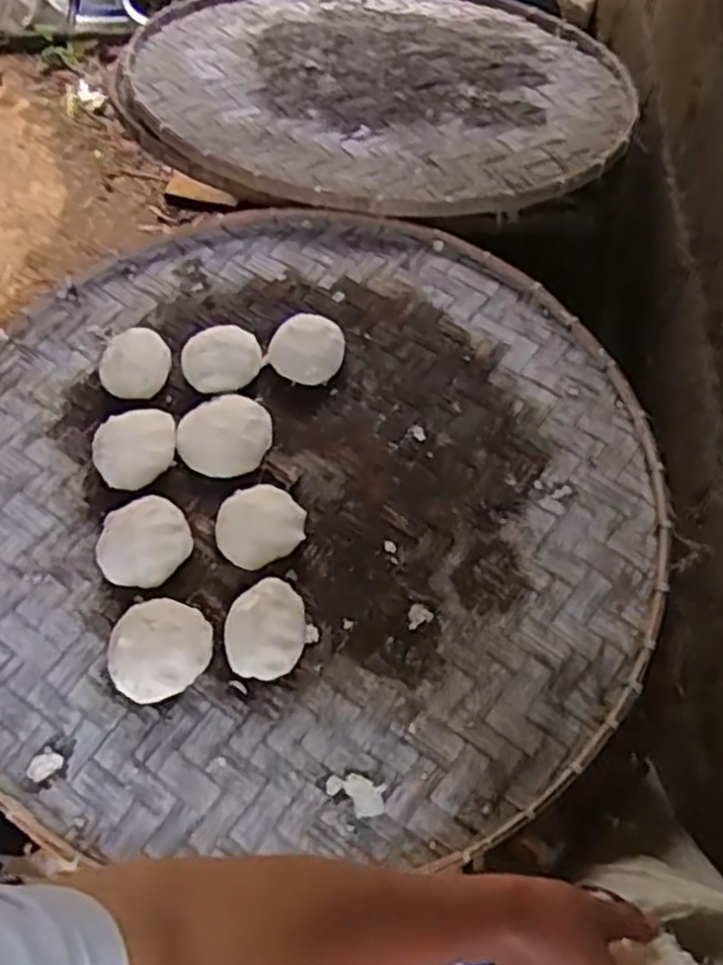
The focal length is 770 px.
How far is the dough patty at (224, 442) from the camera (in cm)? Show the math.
Opposite edges: (176, 435), (273, 435)
Real size ≈ 9.8 cm
Size in the image = 273 - 176 = 97 px
Distance from the camera = focal length · real size / size in the image = 770 · 9.8 / 97 = 77.8 cm
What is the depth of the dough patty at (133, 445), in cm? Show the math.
Opposite edges: (91, 450), (174, 450)
Real size ≈ 8.3 cm
Size in the image = 174 - 91 = 83 px
Distance from the camera = focal length · real size / size in the image = 770 · 8.3 / 83 = 77.0 cm
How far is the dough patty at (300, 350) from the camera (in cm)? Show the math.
Opposite edges: (267, 349), (345, 349)
Real size ≈ 8.3 cm
Size in the image = 345 - 267 = 78 px
Distance from the camera = focal length · real size / size in the image = 770 · 8.3 / 78 = 81.9 cm
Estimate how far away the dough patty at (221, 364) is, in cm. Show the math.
Opposite edges: (180, 360), (263, 360)
Real size ≈ 8.7 cm
Size in the image = 263 - 180 = 83 px
Distance from the camera = focal length · real size / size in the image = 770 · 8.7 / 83 = 80.7 cm
